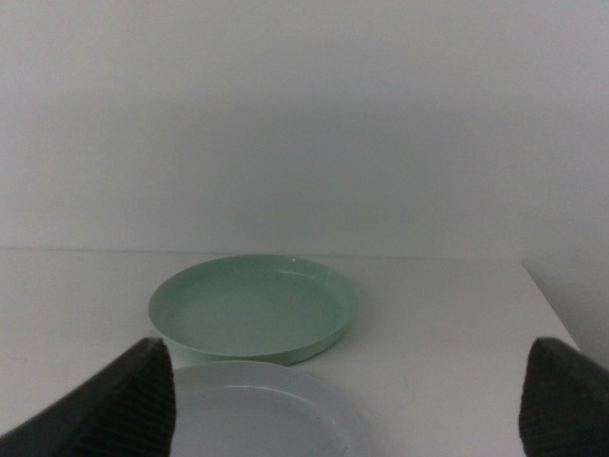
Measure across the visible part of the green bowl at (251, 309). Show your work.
True span ≈ 18.6 cm
Opposite edges: (150, 301), (354, 315)
Span in the image = √((354 - 150)² + (315 - 301)²) = 204 px
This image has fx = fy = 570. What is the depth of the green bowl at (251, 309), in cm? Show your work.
Depth = focal length × true span / span in the image = 570 × 18.6 / 204 = 52.0 cm
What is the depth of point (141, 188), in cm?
63.5
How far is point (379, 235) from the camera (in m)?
0.660
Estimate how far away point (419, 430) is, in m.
0.400
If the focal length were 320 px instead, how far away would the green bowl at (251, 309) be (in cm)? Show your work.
Depth = focal length × true span / span in the image = 320 × 18.6 / 204 = 29.2 cm
